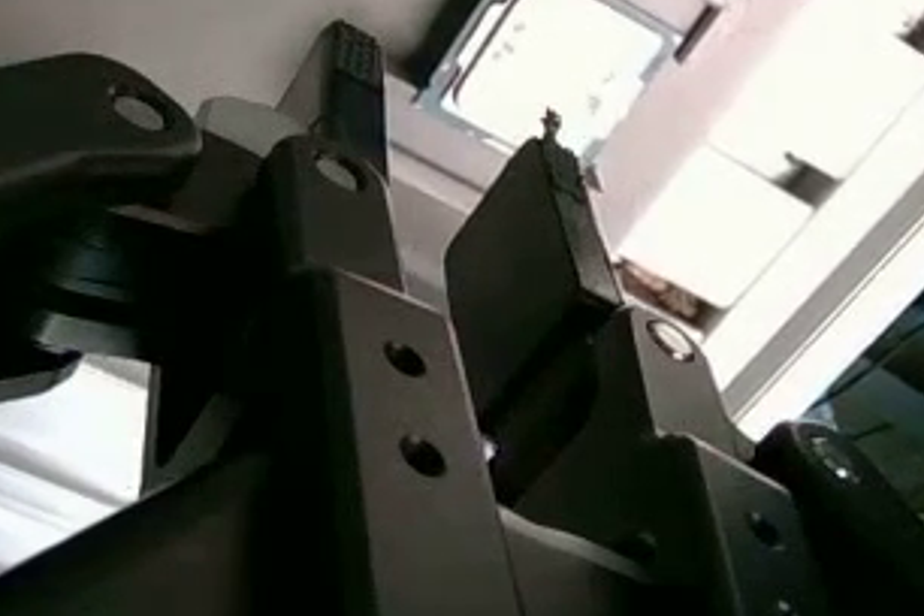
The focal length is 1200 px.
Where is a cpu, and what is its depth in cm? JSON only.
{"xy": [542, 58], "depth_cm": 22.6}
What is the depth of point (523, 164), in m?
0.16
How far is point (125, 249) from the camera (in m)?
0.11
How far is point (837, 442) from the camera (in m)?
0.12
